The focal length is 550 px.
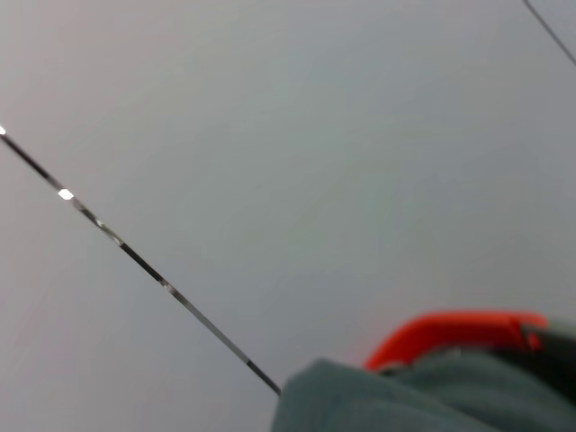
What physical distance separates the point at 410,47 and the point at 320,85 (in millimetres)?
88

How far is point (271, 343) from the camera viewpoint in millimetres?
406

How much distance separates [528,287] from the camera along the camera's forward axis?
46.3cm

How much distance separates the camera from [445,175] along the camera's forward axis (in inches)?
17.90

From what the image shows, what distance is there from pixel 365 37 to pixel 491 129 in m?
0.133

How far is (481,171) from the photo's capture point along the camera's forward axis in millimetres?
464

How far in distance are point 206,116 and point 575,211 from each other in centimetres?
32.7

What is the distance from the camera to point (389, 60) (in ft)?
1.491

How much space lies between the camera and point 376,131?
1.459 ft

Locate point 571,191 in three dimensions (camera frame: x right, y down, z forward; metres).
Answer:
(0.252, -0.024, 0.482)

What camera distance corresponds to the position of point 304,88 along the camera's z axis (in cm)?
43.4

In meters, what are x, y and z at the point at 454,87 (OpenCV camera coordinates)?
(0.145, -0.110, 0.466)

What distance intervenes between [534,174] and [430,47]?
14.1 centimetres

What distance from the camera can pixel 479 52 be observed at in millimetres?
476

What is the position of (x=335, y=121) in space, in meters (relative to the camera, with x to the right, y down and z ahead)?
(0.042, -0.077, 0.437)

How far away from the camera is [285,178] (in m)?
0.422

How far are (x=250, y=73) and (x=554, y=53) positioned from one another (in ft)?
0.915

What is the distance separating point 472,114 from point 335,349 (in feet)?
0.751
